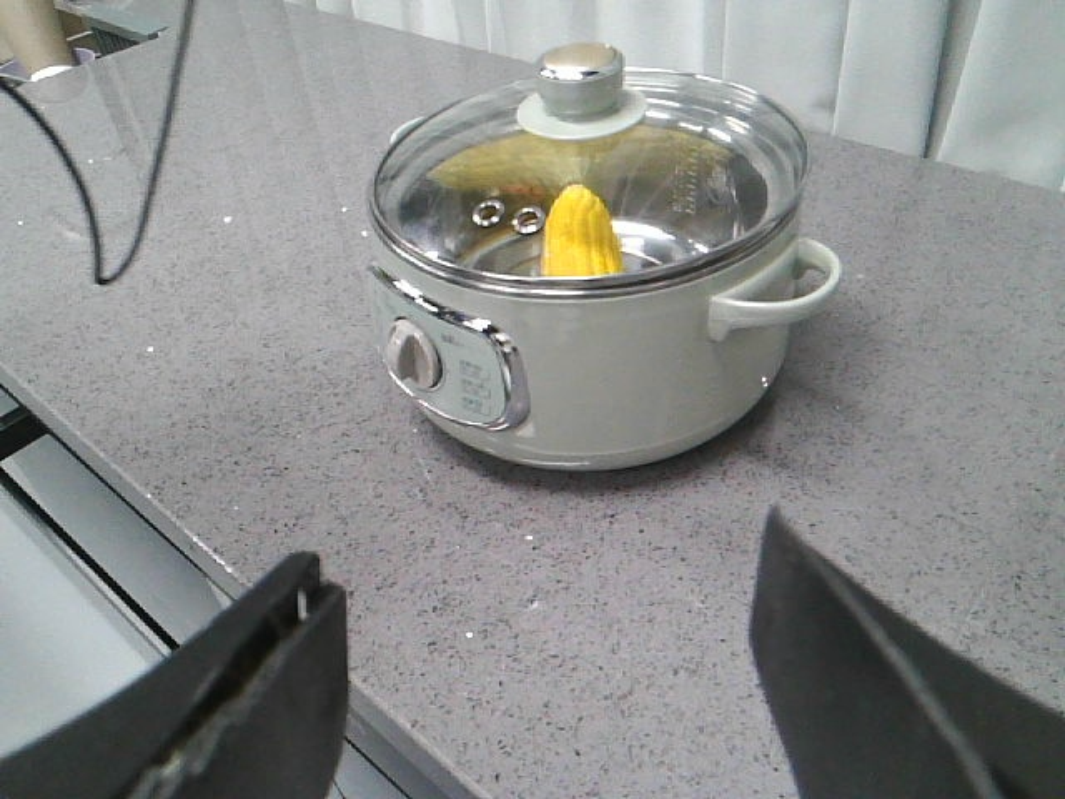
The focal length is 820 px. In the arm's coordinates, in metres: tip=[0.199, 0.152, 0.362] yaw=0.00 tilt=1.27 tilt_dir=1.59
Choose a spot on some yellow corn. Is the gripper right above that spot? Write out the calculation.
Yellow corn: pixel (583, 248)
Spot straight below the gripper: below the image
Offset right in the image: about 0.016 m
Offset up in the image: about 0.351 m
Image right, in the arm's axes = (cos(yaw), sin(yaw)) = (cos(0.00), sin(0.00)) = (1.000, 0.000)
Image up, in the arm's axes = (-sin(yaw), cos(yaw)) = (0.000, 1.000)
Move = offset right * image right + offset up * image up = 0.016 * (1.000, 0.000) + 0.351 * (0.000, 1.000) = (0.016, 0.351) m
Target = tip + move = (0.199, 0.152) + (0.016, 0.351) = (0.215, 0.503) m
Distance to move = sqrt(0.016^2 + 0.351^2) = 0.351 m
Lined up (within 0.02 m)? 0.351 >= 0.02, so no
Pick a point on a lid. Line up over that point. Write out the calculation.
Lid: pixel (559, 133)
Spot straight below the gripper: below the image
Offset right in the image: about 0.007 m
Offset up in the image: about 0.333 m
Image right, in the arm's axes = (cos(yaw), sin(yaw)) = (cos(0.00), sin(0.00)) = (1.000, 0.000)
Image up, in the arm's axes = (-sin(yaw), cos(yaw)) = (0.000, 1.000)
Move = offset right * image right + offset up * image up = 0.007 * (1.000, 0.000) + 0.333 * (0.000, 1.000) = (0.007, 0.333) m
Target = tip + move = (0.199, 0.152) + (0.007, 0.333) = (0.206, 0.485) m
Distance to move = sqrt(0.007^2 + 0.333^2) = 0.333 m
Lined up before moving (within 0.02 m)? 0.333 >= 0.02, so no
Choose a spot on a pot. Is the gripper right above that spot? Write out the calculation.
Pot: pixel (553, 370)
Spot straight below the gripper: below the image
Offset right in the image: about -0.004 m
Offset up in the image: about 0.240 m
Image right, in the arm's axes = (cos(yaw), sin(yaw)) = (cos(0.00), sin(0.00)) = (1.000, 0.000)
Image up, in the arm's axes = (-sin(yaw), cos(yaw)) = (0.000, 1.000)
Move = offset right * image right + offset up * image up = -0.004 * (1.000, 0.000) + 0.240 * (0.000, 1.000) = (-0.004, 0.240) m
Target = tip + move = (0.199, 0.152) + (-0.004, 0.240) = (0.195, 0.392) m
Distance to move = sqrt((-0.004)^2 + 0.240^2) = 0.240 m
Lined up (within 0.02 m)? 0.240 >= 0.02, so no
